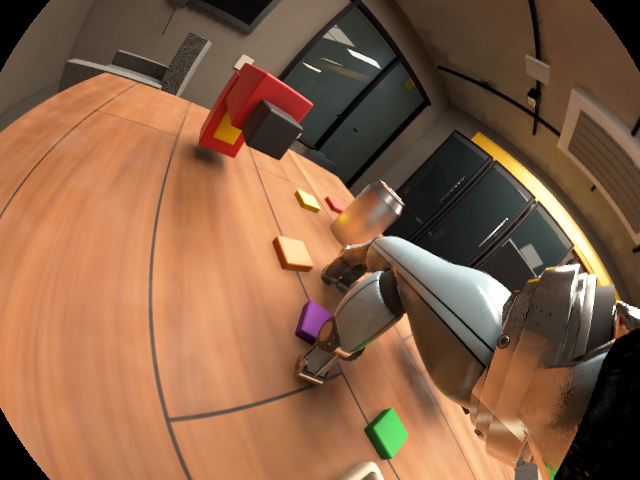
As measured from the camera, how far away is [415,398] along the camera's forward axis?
17.5 centimetres

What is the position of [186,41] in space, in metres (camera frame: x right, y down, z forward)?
(-0.662, -0.984, 0.605)

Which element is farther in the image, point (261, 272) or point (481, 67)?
point (481, 67)

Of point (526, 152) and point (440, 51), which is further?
point (526, 152)

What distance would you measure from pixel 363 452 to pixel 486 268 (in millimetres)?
188

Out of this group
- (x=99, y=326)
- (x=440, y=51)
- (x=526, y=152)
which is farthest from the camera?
(x=526, y=152)

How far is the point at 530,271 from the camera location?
0.13 meters

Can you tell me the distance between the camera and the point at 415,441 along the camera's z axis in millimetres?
127

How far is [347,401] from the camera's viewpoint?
13.1 cm

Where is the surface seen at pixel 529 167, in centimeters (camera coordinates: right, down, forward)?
(364.2, -126.0, 237.6)

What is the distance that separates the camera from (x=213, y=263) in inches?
5.73

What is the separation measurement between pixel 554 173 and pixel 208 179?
14.370 feet

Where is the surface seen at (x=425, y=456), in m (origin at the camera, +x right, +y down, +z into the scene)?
(0.101, 0.208, 0.116)

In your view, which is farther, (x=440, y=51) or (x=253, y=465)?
(x=440, y=51)

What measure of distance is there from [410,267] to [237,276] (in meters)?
0.12

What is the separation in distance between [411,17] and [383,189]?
12.513 feet

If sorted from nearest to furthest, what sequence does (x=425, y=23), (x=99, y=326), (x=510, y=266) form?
1. (x=99, y=326)
2. (x=510, y=266)
3. (x=425, y=23)

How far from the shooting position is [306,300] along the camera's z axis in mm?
187

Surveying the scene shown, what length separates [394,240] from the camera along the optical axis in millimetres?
130

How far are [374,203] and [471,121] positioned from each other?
479.0 cm

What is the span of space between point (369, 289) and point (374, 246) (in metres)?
0.04

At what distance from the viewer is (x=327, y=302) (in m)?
0.20

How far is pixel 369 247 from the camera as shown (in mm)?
151
